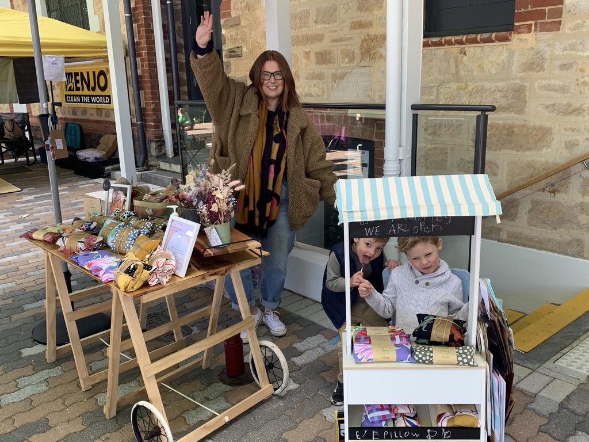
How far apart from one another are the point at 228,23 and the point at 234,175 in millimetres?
3630

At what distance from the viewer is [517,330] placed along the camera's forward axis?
3646mm

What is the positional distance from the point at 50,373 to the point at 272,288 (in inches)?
59.5

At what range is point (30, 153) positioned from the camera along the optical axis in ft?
41.6

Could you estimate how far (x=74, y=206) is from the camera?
7445 millimetres

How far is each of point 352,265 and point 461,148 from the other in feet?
3.80

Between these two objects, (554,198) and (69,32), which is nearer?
(554,198)

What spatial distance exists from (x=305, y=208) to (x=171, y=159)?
234 inches

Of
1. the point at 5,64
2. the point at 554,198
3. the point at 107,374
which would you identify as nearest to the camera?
the point at 107,374

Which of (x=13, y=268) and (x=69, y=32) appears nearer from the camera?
(x=13, y=268)

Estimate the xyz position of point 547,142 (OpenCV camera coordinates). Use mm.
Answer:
(2105, -652, 4258)

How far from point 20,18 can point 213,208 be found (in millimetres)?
7130

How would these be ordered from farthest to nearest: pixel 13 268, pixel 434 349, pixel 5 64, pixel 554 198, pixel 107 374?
1. pixel 5 64
2. pixel 13 268
3. pixel 554 198
4. pixel 107 374
5. pixel 434 349

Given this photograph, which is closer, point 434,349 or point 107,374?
point 434,349

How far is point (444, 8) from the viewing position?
477 centimetres

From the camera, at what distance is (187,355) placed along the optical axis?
98.7 inches

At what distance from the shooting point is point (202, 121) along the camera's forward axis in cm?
464

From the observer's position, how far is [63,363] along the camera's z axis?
132 inches

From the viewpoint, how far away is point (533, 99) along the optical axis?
427cm

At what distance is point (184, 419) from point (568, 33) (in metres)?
3.90

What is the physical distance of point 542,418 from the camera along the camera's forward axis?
2.61m

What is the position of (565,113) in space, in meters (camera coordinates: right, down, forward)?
(2.17, -0.86, 4.11)

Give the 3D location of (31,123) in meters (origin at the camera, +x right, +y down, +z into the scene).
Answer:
(-7.03, -2.61, 13.70)
